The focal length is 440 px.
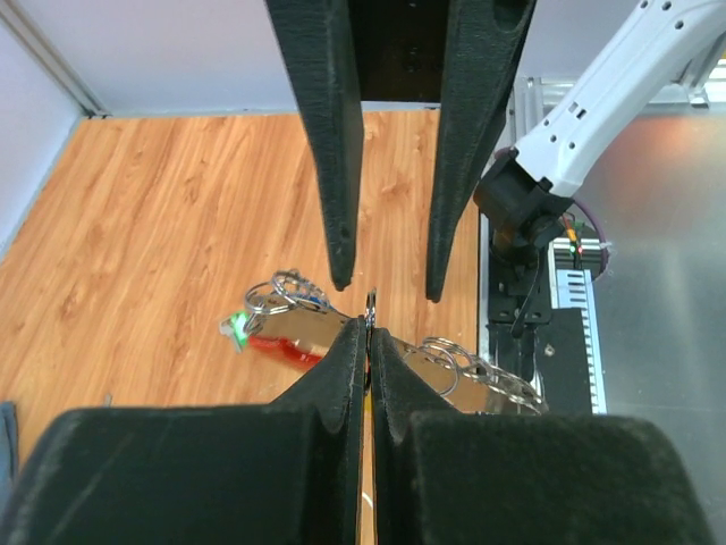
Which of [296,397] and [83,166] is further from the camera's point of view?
[83,166]

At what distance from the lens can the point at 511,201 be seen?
435 millimetres

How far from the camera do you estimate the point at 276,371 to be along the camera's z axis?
1.727 feet

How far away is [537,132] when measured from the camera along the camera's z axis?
1.360 feet

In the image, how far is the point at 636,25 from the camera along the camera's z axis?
34.9 cm

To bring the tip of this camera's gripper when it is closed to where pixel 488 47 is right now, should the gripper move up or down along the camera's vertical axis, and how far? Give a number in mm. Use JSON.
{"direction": "up", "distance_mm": 75}

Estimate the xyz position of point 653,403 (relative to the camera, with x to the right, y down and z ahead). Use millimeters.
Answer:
(294, 132, 454)

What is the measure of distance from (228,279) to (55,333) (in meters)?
0.25

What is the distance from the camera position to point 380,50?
0.15m

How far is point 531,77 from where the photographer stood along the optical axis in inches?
27.34

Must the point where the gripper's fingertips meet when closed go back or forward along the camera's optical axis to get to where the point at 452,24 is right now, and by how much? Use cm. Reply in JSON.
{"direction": "back", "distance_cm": 4.2}

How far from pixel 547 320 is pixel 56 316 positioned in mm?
645

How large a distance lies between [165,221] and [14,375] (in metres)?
0.28

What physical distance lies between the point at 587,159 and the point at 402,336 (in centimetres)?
27.0

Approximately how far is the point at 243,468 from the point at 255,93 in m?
0.84

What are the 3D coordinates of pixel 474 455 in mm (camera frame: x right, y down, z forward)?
(8, 13, 32)

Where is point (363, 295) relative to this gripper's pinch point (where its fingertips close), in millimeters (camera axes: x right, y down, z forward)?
(-7, 6, 408)

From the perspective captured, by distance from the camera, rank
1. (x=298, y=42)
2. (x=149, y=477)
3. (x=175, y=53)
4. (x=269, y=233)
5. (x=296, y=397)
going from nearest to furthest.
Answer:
(x=149, y=477) < (x=296, y=397) < (x=298, y=42) < (x=269, y=233) < (x=175, y=53)

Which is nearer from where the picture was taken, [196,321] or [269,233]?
[196,321]

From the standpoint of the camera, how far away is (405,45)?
14.5 cm

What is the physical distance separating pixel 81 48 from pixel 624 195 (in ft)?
2.87

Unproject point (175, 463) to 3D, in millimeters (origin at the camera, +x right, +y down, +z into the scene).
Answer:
(-14, 14, 32)

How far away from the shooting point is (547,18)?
0.61 metres

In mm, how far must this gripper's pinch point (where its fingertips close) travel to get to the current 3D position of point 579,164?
336

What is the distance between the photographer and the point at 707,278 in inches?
20.01

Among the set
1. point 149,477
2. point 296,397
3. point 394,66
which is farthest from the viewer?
point 394,66

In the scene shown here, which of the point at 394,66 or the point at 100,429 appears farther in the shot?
the point at 394,66
